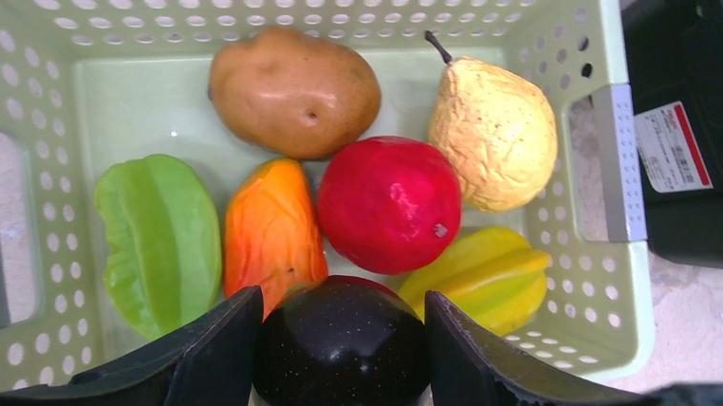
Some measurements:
Say the depth of the red fruit at pixel (390, 196). (Unit: millimetres) No need to be exact. 185
How far should the jaws open to grab the red fruit at pixel (390, 196) in millimetres? No need to be exact. 70
So which is further, the dark plum at pixel (340, 375) or the green basket at pixel (83, 70)? green basket
